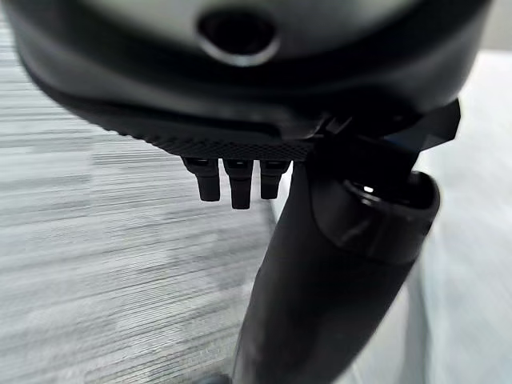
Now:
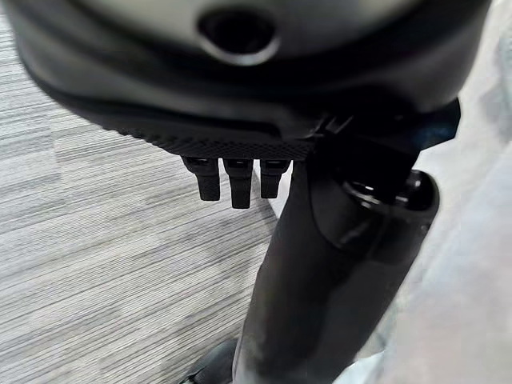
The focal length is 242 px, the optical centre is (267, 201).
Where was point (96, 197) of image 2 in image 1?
[118, 204]
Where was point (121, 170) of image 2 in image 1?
[148, 182]
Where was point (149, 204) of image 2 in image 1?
[166, 219]
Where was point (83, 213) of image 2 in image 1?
[102, 218]
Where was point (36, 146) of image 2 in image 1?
[75, 146]
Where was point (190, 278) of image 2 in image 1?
[188, 302]
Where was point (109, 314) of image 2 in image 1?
[104, 326]
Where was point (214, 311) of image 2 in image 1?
[207, 341]
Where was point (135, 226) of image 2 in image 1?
[146, 240]
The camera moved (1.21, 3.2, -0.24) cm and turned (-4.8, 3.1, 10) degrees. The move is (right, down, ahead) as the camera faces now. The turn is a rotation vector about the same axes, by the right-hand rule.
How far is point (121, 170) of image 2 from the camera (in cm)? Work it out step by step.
In image 1: (148, 182)
Lens distortion: small
Without the rotation = (148, 182) rotated by (4.8, -3.1, -10) degrees = (127, 184)
Shift in y = 184 - 170 = 14 px
Pixels from centre = 184 - 201 = -17 px
Depth = (focal length · move down - pixels from centre · move ahead) / shift = (242 · 3.2 - (-17) · (-0.24)) / 14 = (774.4 - 4.08) / 14 = 770.32 / 14 = 55.0 cm
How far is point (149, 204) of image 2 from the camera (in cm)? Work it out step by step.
In image 1: (166, 219)
Lens distortion: small
Without the rotation = (166, 219) rotated by (4.8, -3.1, -10) degrees = (154, 218)
Shift in y = 218 - 204 = 14 px
Pixels from centre = 218 - 201 = 17 px
Depth = (focal length · move down - pixels from centre · move ahead) / shift = (242 · 3.2 - 17 · (-0.24)) / 14 = (774.4 - (-4.08)) / 14 = 778.48 / 14 = 55.6 cm
